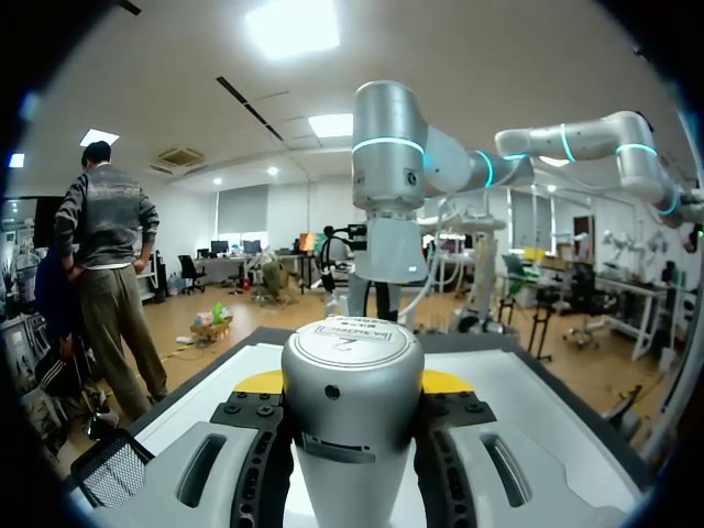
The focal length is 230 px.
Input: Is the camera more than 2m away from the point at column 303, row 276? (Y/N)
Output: Y
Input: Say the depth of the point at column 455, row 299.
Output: 3.87m
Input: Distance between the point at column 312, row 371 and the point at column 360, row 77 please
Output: 2.52m
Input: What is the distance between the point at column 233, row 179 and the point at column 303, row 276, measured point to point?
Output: 2.70m
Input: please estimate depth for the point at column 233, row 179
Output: 4.33m
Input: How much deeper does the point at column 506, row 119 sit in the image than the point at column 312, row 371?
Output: 1.95m
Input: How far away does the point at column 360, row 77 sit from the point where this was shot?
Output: 1.68m
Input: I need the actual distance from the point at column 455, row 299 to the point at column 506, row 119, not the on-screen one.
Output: 3.06m
